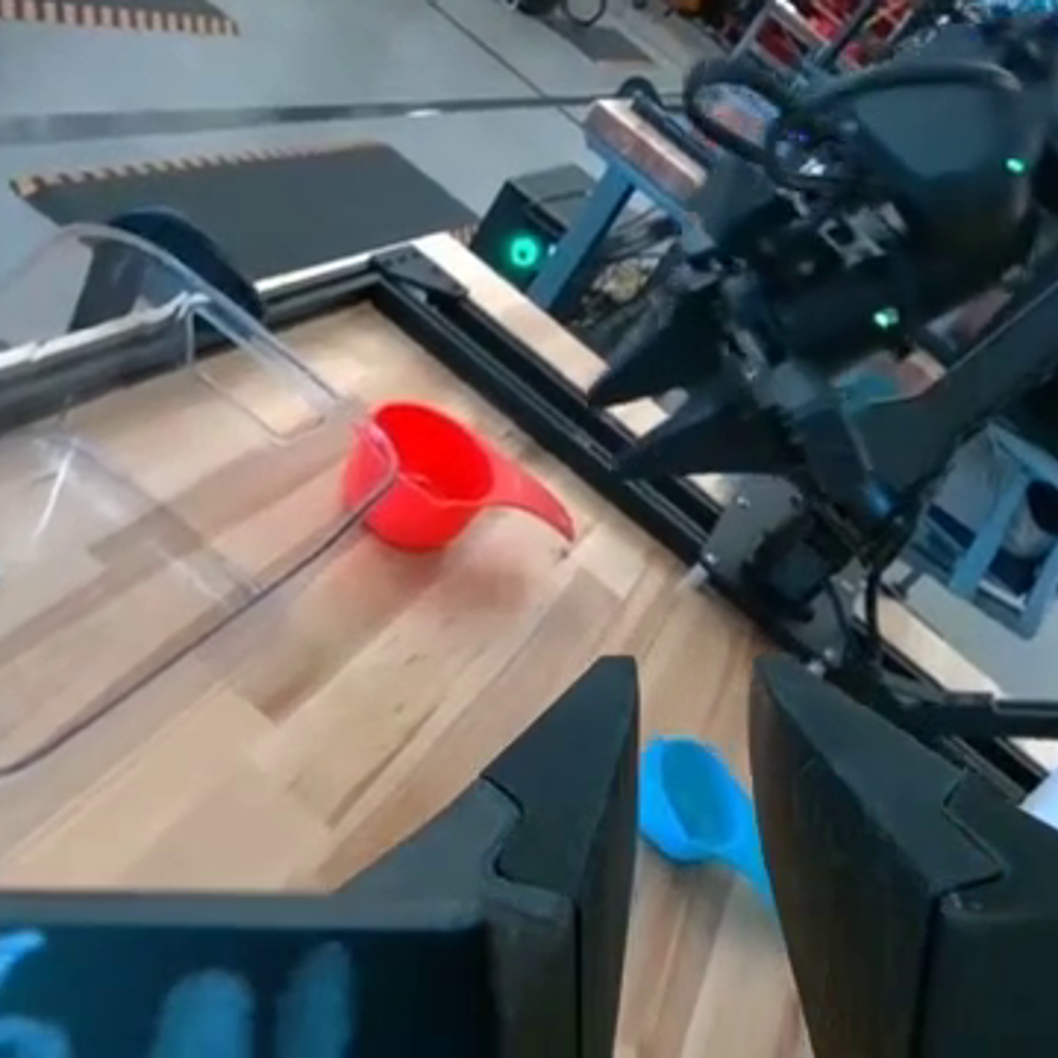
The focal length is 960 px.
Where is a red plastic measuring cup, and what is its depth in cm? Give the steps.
Location: (456, 480)
Edges: (419, 548), (490, 451)
Apparent size = √((490 − 419)² + (548 − 451)²) = 120 px
Physical size ≈ 7.1 cm
Distance from the camera = focal length × physical size / apparent size = 960 × 7.1 / 120 = 56.8 cm
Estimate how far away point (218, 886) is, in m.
0.35
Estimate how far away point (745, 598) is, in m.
0.69
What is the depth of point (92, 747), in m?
0.36
